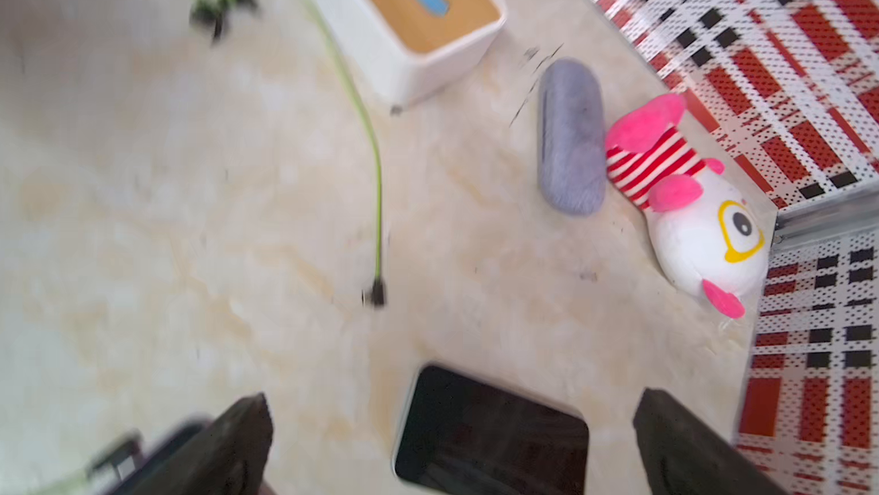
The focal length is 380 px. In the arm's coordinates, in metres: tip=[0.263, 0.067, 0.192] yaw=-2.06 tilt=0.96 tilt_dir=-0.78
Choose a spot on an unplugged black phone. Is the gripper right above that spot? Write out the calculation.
Unplugged black phone: pixel (488, 447)
Spot straight below the gripper: (341, 411)
Error right in the image: about 0.103 m
Error up in the image: about -0.020 m
Image right, in the arm's axes = (cos(yaw), sin(yaw)) = (cos(-2.06), sin(-2.06)) = (-0.470, -0.883)
Image up, in the arm's axes = (-sin(yaw), cos(yaw)) = (0.883, -0.470)
Move = error right * image right + error up * image up = 0.103 * (-0.470, -0.883) + (-0.020) * (0.883, -0.470) = (-0.066, -0.082) m
New position = tip + move = (0.263, 0.067) + (-0.066, -0.082) = (0.197, -0.015) m
Length of the move = sqrt((-0.066)^2 + (-0.082)^2) = 0.105 m
Lined up (within 0.02 m)? 0.105 >= 0.02, so no
